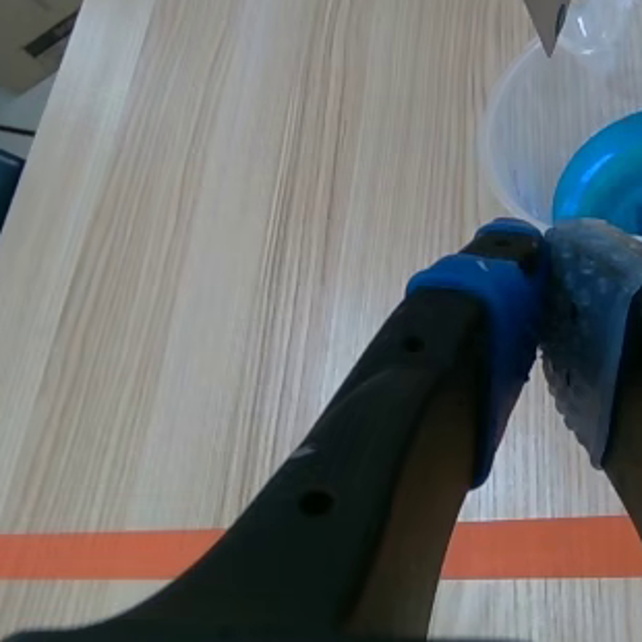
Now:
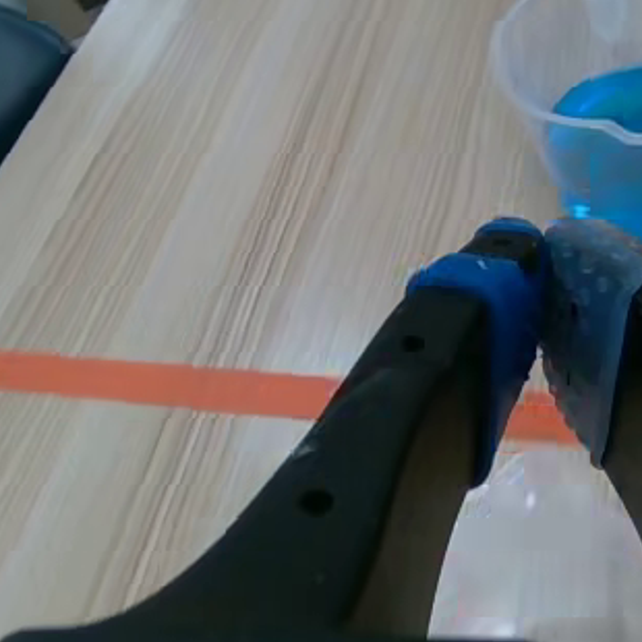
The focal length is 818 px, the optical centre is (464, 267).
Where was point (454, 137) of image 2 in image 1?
[451, 211]
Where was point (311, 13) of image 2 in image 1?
[265, 81]
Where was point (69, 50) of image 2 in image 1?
[18, 163]
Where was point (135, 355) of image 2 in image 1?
[157, 520]
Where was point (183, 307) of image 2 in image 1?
[197, 456]
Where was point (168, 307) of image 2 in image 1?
[182, 458]
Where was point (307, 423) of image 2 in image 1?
hidden
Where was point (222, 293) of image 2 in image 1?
[236, 433]
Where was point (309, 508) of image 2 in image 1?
on the gripper
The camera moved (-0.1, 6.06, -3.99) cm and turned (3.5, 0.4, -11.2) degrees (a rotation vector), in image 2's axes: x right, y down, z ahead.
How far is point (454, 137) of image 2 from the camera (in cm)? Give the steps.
In image 1: (451, 211)
Lens distortion: small
Corrected for the turn = (451, 211) rotated by (-3.5, -0.4, 11.2) degrees = (452, 259)
Parallax in y = 259 - 137 = 122 px
Pixels from centre = 259 - 267 = -8 px
Depth = (focal length * move down - pixels from centre * move ahead) / parallax = (818 * 6.06 - (-8) * (-3.99)) / 122 = (4957.08 - 31.92) / 122 = 4925.16 / 122 = 40.4 cm
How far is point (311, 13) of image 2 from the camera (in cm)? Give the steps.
In image 1: (265, 81)
Lens distortion: small
Corrected for the turn = (265, 81) rotated by (-3.5, -0.4, 11.2) degrees = (296, 97)
Parallax in y = 97 - 13 = 84 px
Pixels from centre = 97 - 267 = -170 px
Depth = (focal length * move down - pixels from centre * move ahead) / parallax = (818 * 6.06 - (-170) * (-3.99)) / 84 = (4957.08 - 678.3) / 84 = 4278.78 / 84 = 50.9 cm
